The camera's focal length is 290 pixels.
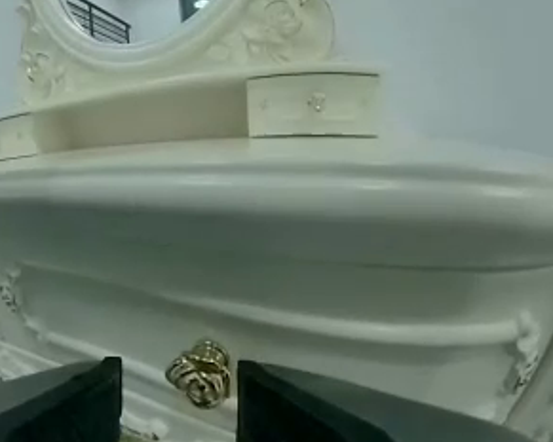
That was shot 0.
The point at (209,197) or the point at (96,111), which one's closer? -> point at (209,197)
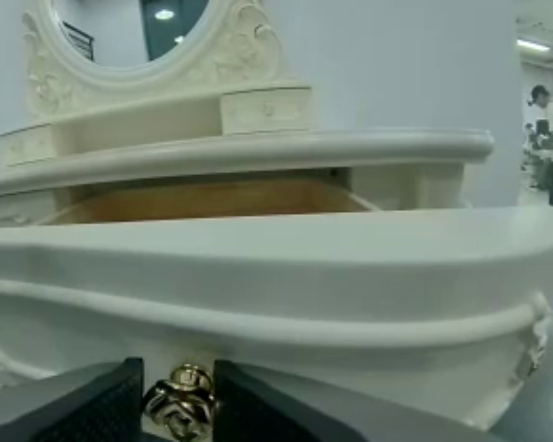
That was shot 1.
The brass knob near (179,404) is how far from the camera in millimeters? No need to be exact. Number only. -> 90
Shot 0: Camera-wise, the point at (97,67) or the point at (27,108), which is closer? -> point at (27,108)
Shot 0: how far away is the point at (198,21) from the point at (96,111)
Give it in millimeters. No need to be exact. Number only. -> 229
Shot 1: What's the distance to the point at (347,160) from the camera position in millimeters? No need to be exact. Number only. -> 239
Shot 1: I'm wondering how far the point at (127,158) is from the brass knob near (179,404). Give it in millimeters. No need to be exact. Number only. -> 208
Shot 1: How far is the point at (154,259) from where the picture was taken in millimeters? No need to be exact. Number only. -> 91
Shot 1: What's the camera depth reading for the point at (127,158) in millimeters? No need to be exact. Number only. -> 225
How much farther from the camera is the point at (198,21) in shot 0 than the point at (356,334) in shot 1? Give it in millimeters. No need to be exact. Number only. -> 295
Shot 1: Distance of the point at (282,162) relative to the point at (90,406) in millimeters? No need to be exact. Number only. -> 207
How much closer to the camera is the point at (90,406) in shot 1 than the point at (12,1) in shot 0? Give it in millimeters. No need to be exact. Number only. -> 299
